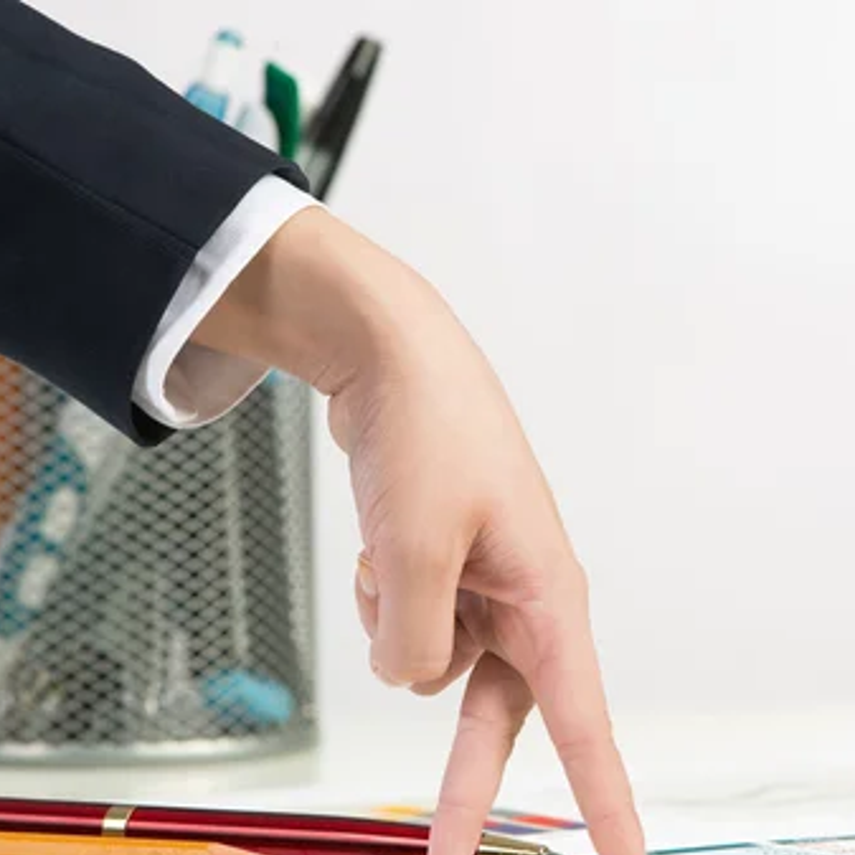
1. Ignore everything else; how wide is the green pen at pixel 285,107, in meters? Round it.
0.01 m.
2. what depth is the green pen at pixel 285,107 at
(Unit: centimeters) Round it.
126 cm.
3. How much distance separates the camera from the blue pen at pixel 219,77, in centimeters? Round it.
125 cm.
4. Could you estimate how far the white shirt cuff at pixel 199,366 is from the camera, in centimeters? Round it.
89 cm.
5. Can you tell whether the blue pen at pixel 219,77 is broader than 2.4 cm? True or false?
False.
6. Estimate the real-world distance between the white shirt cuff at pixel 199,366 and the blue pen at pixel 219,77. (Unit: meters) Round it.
0.38 m.
